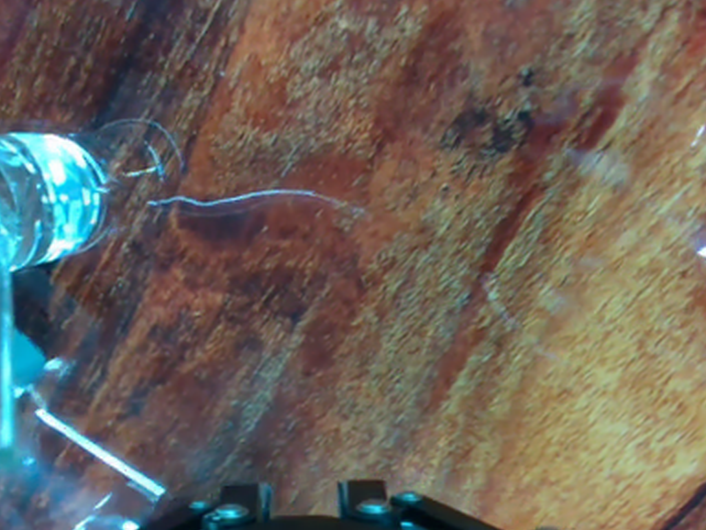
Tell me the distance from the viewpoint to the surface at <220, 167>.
468 mm.
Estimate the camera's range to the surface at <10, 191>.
410 mm.
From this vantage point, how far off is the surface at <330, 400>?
479 mm.
